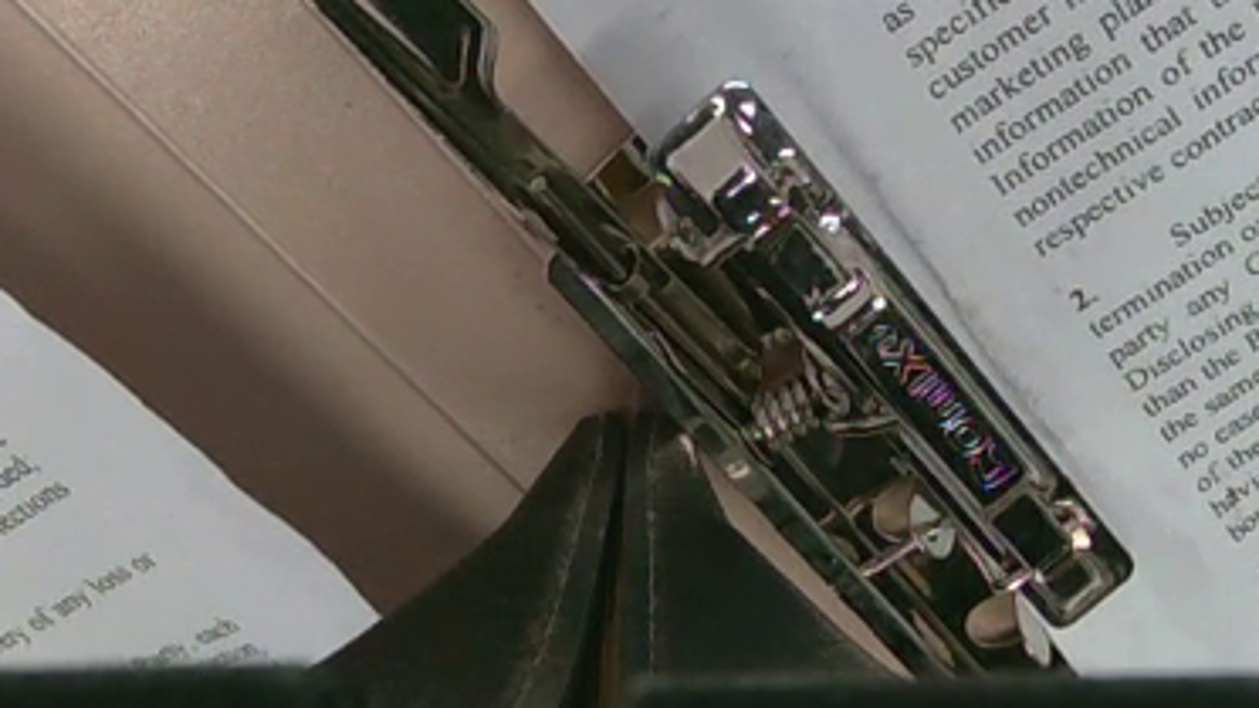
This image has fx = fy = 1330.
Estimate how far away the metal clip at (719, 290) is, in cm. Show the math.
Real span ≈ 2.7 cm
Opposite edges: (632, 365), (833, 194)
Span in pixels = √((833 − 632)² + (365 − 194)²) = 264 px
Depth = focal length × real span / span in pixels = 1330 × 2.7 / 264 = 13.6 cm
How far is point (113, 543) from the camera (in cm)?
15.7
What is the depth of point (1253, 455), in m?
0.159
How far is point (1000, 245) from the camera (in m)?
0.143
